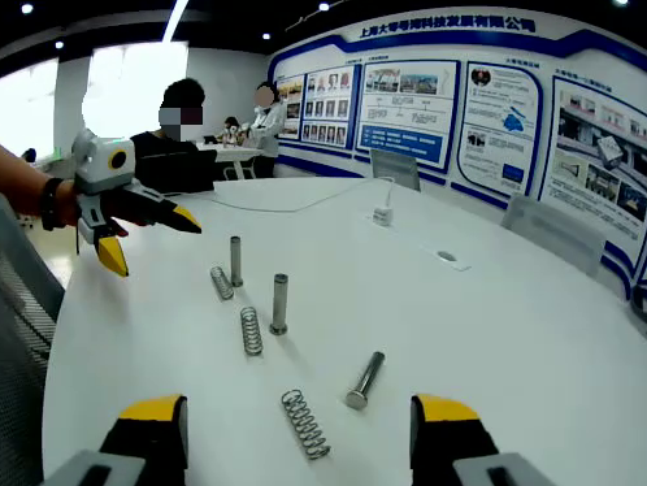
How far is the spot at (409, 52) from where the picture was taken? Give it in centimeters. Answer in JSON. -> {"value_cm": 213.4}
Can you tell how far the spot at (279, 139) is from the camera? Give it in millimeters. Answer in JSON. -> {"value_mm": 4307}
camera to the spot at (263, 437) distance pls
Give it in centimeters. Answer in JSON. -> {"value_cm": 14.0}
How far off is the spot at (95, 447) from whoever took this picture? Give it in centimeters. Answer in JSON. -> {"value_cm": 9.0}
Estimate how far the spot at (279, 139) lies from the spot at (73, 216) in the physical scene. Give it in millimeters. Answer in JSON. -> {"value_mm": 4438}
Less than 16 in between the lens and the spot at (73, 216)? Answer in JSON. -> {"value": true}
